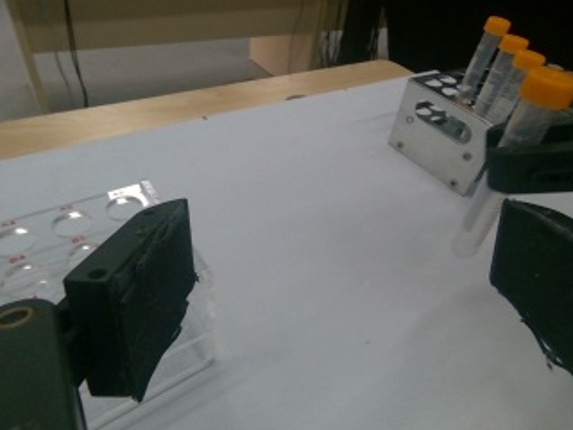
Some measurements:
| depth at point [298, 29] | 1.69m. |
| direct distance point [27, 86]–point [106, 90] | 0.33m. |
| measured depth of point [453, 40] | 1.20m. |
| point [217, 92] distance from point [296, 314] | 0.35m. |
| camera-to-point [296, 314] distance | 0.24m. |
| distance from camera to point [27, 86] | 1.79m. |
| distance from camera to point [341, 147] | 0.40m. |
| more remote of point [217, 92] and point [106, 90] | Point [106, 90]. |
